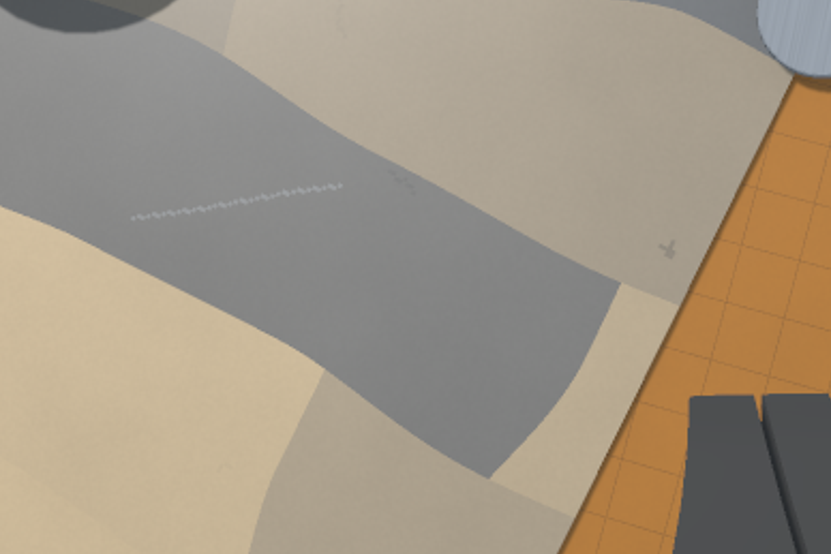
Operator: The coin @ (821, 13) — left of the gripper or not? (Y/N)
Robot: N.
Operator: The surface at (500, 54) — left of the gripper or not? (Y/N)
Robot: Y.
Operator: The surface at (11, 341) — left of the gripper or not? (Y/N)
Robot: Y.
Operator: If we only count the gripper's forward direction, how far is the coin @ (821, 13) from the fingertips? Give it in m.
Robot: 0.068 meters.
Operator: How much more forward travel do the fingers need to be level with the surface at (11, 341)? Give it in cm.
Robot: 5.6 centimeters.
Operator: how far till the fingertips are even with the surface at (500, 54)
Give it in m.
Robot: 0.071 meters.
